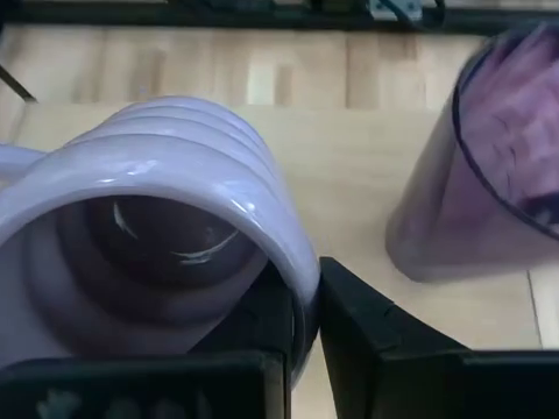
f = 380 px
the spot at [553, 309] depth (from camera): 11.8 inches
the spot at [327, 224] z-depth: 10.9 inches
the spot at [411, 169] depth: 11.5 inches
